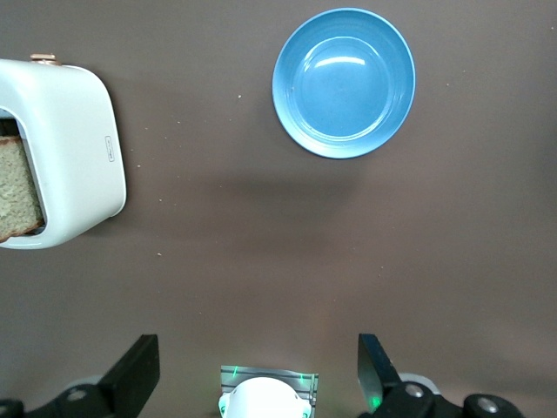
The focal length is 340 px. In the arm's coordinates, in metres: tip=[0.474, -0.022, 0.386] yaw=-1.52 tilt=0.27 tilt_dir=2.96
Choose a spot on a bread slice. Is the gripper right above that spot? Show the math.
Bread slice: pixel (20, 208)
Where the gripper would land: (290, 165)
Offset right in the picture ≈ -0.308 m
Offset up in the picture ≈ -0.010 m
Picture right, in the arm's axes = (cos(yaw), sin(yaw)) = (cos(-1.52), sin(-1.52)) = (0.051, -0.999)
Picture up, in the arm's axes = (-sin(yaw), cos(yaw)) = (0.999, 0.051)
Move = offset right · picture right + offset up · picture up = -0.308 · (0.051, -0.999) + (-0.010) · (0.999, 0.051) = (-0.026, 0.307) m
Target = tip + move = (0.474, -0.022) + (-0.026, 0.307) = (0.448, 0.285) m
Distance to move = √((-0.026)² + 0.307²) = 0.308 m
Lined up (within 0.02 m)? 0.308 ≥ 0.02, so no
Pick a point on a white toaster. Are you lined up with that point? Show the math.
White toaster: pixel (58, 104)
Where the gripper would land: (290, 165)
Offset right in the picture ≈ -0.271 m
Offset up in the picture ≈ 0.103 m
Picture right, in the arm's axes = (cos(yaw), sin(yaw)) = (cos(-1.52), sin(-1.52)) = (0.051, -0.999)
Picture up, in the arm's axes = (-sin(yaw), cos(yaw)) = (0.999, 0.051)
Move = offset right · picture right + offset up · picture up = -0.271 · (0.051, -0.999) + 0.103 · (0.999, 0.051) = (0.089, 0.276) m
Target = tip + move = (0.474, -0.022) + (0.089, 0.276) = (0.563, 0.254) m
Distance to move = √(0.089² + 0.276²) = 0.290 m
Lined up (within 0.02 m)? 0.290 ≥ 0.02, so no
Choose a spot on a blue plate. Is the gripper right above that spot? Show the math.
Blue plate: pixel (345, 74)
Where the gripper would land: (290, 165)
Offset right in the picture ≈ 0.079 m
Offset up in the picture ≈ 0.132 m
Picture right, in the arm's axes = (cos(yaw), sin(yaw)) = (cos(-1.52), sin(-1.52)) = (0.051, -0.999)
Picture up, in the arm's axes = (-sin(yaw), cos(yaw)) = (0.999, 0.051)
Move = offset right · picture right + offset up · picture up = 0.079 · (0.051, -0.999) + 0.132 · (0.999, 0.051) = (0.136, -0.072) m
Target = tip + move = (0.474, -0.022) + (0.136, -0.072) = (0.610, -0.094) m
Distance to move = √(0.136² + (-0.072)²) = 0.154 m
Lined up (within 0.02 m)? 0.154 ≥ 0.02, so no
